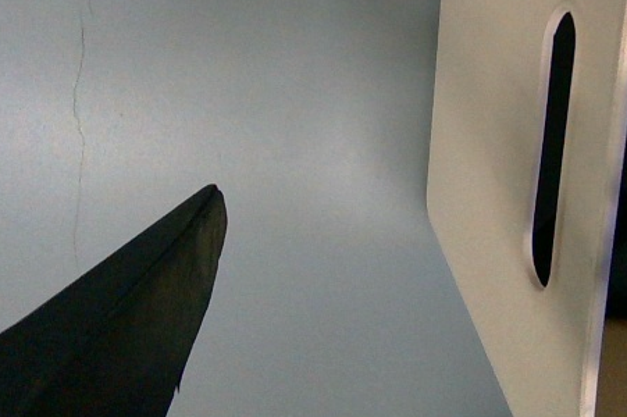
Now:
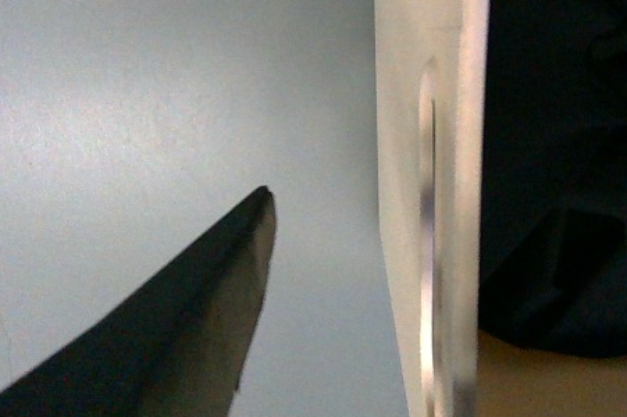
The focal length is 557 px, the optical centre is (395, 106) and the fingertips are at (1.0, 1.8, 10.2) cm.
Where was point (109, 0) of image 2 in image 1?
out of view
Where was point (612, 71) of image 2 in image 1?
out of view
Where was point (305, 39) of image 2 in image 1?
[372, 28]
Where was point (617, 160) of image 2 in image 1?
out of view
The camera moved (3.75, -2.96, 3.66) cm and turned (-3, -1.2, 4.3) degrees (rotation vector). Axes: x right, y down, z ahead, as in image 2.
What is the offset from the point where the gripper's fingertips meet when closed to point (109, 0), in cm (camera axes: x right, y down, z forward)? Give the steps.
In image 1: out of view, so can't triangulate
Depth ≈ 27.6 cm
Right of the camera = (x − centre x) × depth / focal length = (109 − 395) × 27.6 / 557 = -14.2 cm
Down from the camera = (y − centre y) × depth / focal length = (0 − 106) × 27.6 / 557 = -5.3 cm
From the fingertips = (right, down, depth) − fingertips = (-14.2, -5.3, 27.6) − (1.0, 1.8, 10.2) = (-15.2, -7.1, 17.4) cm
Between the fingers? no
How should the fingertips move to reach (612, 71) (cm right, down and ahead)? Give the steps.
In image 1: out of view, so can't triangulate
Depth ≈ 26.7 cm
Right of the camera = (x − centre x) × depth / focal length = (612 − 395) × 26.7 / 557 = 10.4 cm
Down from the camera = (y − centre y) × depth / focal length = (71 − 106) × 26.7 / 557 = -1.7 cm
From the fingertips = (right, down, depth) − fingertips = (10.4, -1.7, 26.7) − (1.0, 1.8, 10.2) = (9.4, -3.5, 16.5) cm
Between the fingers? no
